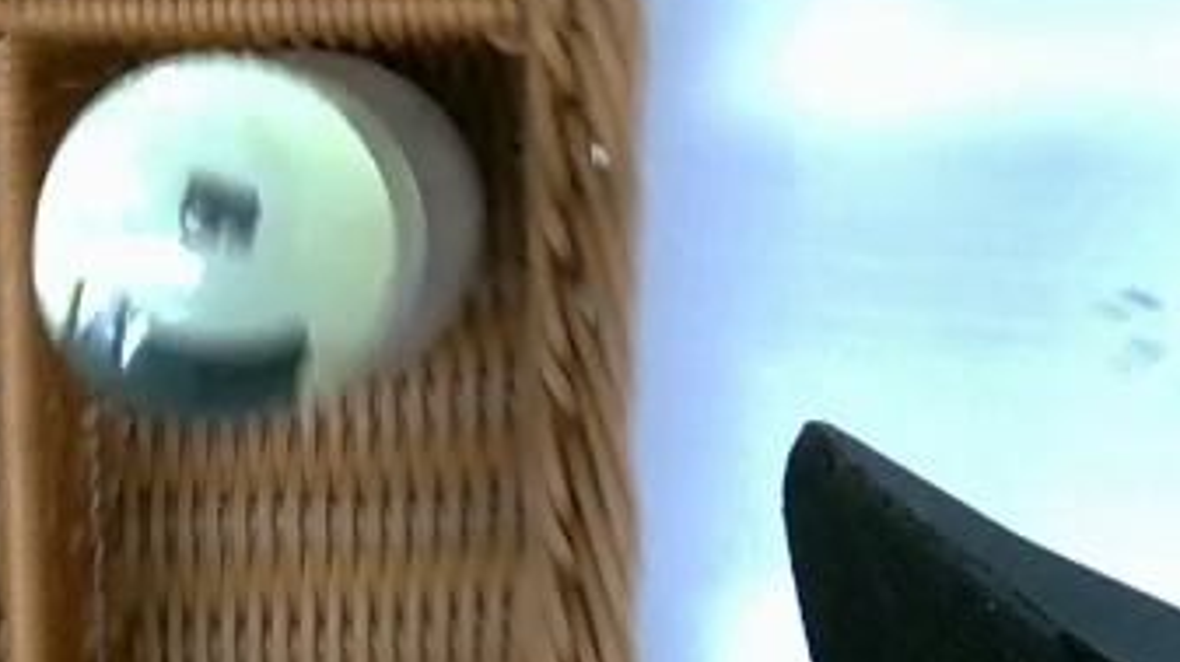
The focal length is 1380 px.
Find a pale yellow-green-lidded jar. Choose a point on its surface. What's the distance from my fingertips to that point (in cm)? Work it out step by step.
Where the fingertips would meet: pixel (379, 450), depth ≈ 14.9 cm
Pale yellow-green-lidded jar: pixel (257, 222), depth ≈ 17.4 cm
Forward = object depth − fingertip depth = 17.4 − 14.9 = 2.5 cm
Right of the fingertips ≈ -1.6 cm
Down from the fingertips ≈ -2.6 cm
Distance = √(forward² + right² + down²) = √(2.5² + (-1.6)² + (-2.6)²) = 3.9 cm
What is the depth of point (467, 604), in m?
0.286
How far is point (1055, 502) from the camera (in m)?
0.286
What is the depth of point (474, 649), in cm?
28.8
